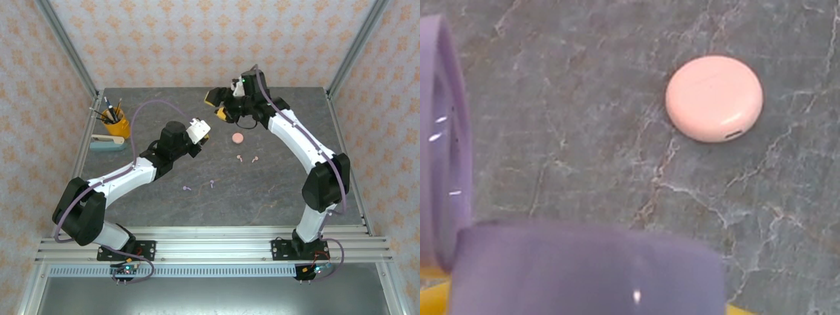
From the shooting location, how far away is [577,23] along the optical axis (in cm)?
39.2

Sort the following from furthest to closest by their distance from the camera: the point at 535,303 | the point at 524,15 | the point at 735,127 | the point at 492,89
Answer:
the point at 524,15
the point at 492,89
the point at 735,127
the point at 535,303

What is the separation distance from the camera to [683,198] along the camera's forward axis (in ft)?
1.029

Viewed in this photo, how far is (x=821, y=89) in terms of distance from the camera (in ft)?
1.081

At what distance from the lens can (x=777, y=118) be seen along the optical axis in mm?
326

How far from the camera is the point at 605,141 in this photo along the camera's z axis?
0.340m

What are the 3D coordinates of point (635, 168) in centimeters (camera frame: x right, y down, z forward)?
(0.2, 0.6, 32.7)

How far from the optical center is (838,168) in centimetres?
30.6

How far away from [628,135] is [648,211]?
4.8 cm

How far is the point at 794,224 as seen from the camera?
0.296m

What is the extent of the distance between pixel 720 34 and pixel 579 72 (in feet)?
0.286

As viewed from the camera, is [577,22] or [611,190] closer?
[611,190]

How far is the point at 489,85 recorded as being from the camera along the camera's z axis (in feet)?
1.248

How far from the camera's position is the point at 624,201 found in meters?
0.319

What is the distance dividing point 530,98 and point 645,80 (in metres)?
0.071

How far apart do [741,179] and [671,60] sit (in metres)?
0.088

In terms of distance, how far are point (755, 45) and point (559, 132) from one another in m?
0.123

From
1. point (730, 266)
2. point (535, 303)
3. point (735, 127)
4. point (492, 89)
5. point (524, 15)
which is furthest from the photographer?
point (524, 15)

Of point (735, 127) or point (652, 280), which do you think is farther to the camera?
point (735, 127)

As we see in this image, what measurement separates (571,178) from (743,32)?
13.2 centimetres

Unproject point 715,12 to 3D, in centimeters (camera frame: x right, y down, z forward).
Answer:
(5.2, -8.9, 37.2)

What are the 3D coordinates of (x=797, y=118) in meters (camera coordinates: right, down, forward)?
(0.085, -0.021, 0.324)

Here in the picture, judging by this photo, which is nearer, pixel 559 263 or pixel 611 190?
pixel 559 263
